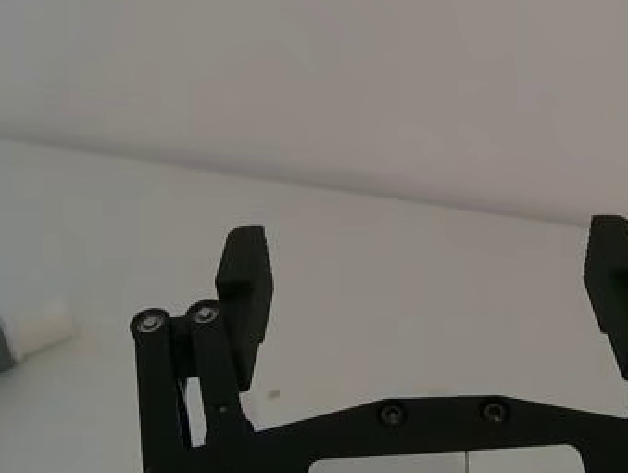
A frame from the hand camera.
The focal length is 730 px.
The depth of the surface at 354,258 is 47.3 centimetres.
Checking the surface at 306,123 against the surface at 393,297, the farther from the camera turns out to be the surface at 306,123.
Between the surface at 169,112 and the surface at 317,305, the one closer to the camera is the surface at 317,305.
Relative to the camera, the surface at 17,364 sits at a depth of 40.5 centimetres.
The camera is separated from the surface at 564,101 by 44.8 centimetres.
